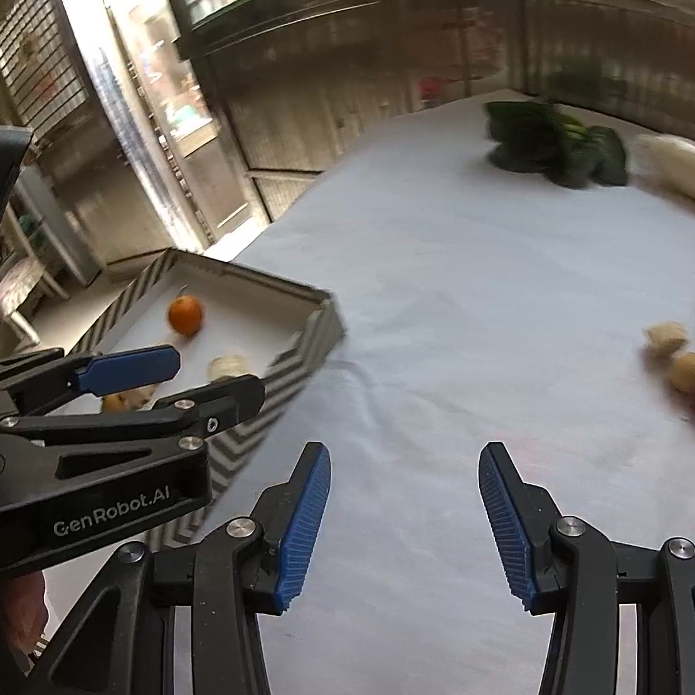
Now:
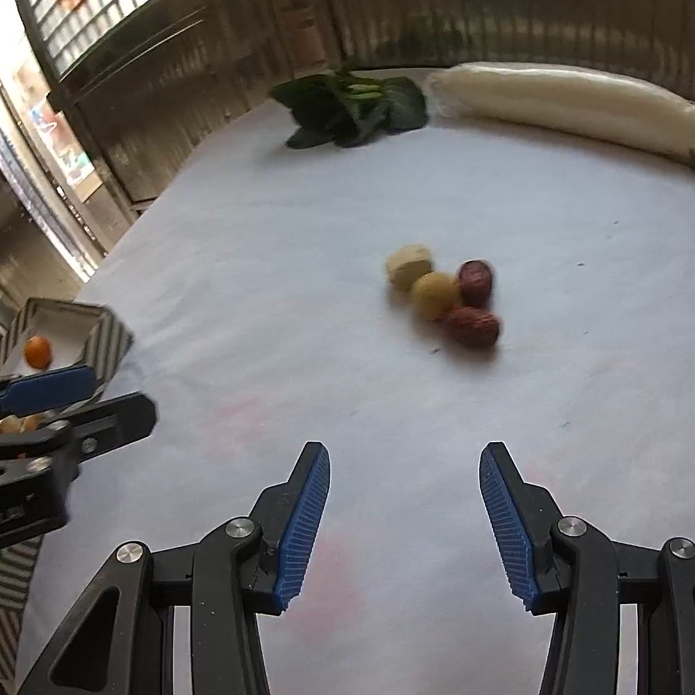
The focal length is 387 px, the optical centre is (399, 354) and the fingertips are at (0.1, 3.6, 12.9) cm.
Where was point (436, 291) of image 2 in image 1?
[694, 369]
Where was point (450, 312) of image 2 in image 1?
out of view
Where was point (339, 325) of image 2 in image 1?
[606, 379]
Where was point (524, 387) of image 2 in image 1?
out of view
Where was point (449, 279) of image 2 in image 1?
out of view
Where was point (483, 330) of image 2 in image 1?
out of view
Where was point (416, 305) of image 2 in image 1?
[672, 376]
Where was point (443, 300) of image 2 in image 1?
out of view
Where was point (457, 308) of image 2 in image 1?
out of view
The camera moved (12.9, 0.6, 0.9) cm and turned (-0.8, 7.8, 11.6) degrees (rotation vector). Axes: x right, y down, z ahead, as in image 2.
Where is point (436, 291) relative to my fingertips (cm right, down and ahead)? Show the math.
In image 1: (694, 369)
Lens distortion: too large to triangulate
Estimated depth ≈ 19.1 cm
Right of the camera = (x - centre x) · depth / focal length = (436 - 399) · 19.1 / 387 = 1.8 cm
Down from the camera = (y - centre y) · depth / focal length = (291 - 354) · 19.1 / 387 = -3.1 cm
From the fingertips = (right, down, depth) - fingertips = (1.8, -3.1, 19.1) - (0.1, 3.6, 12.9) = (1.7, -6.7, 6.2) cm
Would closing now pinch that exact spot? no
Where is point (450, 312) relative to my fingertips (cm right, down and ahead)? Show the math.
In image 1: out of view, so can't triangulate
Estimated depth ≈ 18.9 cm
Right of the camera = (x - centre x) · depth / focal length = (450 - 399) · 18.9 / 387 = 2.5 cm
Down from the camera = (y - centre y) · depth / focal length = (312 - 354) · 18.9 / 387 = -2.1 cm
From the fingertips = (right, down, depth) - fingertips = (2.5, -2.1, 18.9) - (0.1, 3.6, 12.9) = (2.4, -5.7, 6.0) cm
Would closing now pinch that exact spot? no
